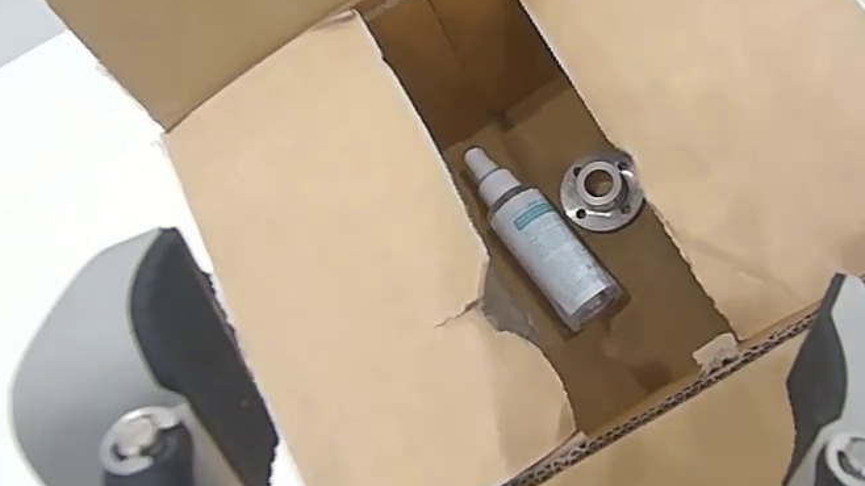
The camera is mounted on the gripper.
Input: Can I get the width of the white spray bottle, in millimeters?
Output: 38 millimetres.
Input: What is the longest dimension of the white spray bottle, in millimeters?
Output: 138 millimetres.
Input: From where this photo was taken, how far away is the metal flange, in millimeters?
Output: 399 millimetres.
